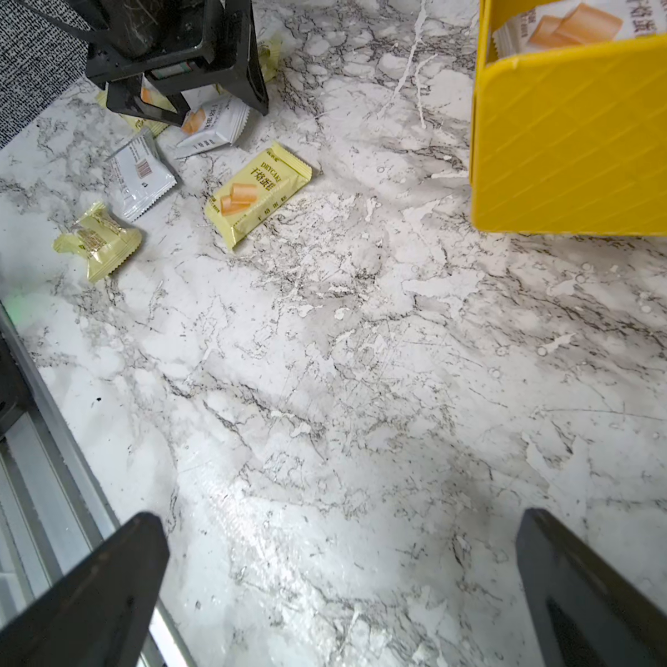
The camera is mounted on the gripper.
- Quick one: is the pale yellow packet near column 273, row 177 leftward of the tool tip?
(a) No
(b) Yes
- (b)
- For the pale yellow packet near column 273, row 177, give the up-or-down offset from the gripper's boresight in the wrist image.
(a) up: 0.052 m
(b) down: 0.052 m
- (a)
- Which horizontal and vertical shift centers the end effector on the white packet near column 548, row 24?
(a) right: 0.090 m, then up: 0.124 m
(b) left: 0.090 m, then down: 0.124 m
(c) left: 0.090 m, then up: 0.124 m
(d) right: 0.090 m, then down: 0.124 m
- (a)
- What is the forward (approach-axis) distance from the jaw tips to the pale yellow packet near column 273, row 177?
(a) 0.450 m
(b) 0.140 m
(c) 0.806 m
(d) 0.251 m
- (d)
- How far ahead along the tool axis is the white packet near column 548, row 24 from the TCP?
(a) 0.139 m
(b) 0.540 m
(c) 0.071 m
(d) 0.274 m
- (a)
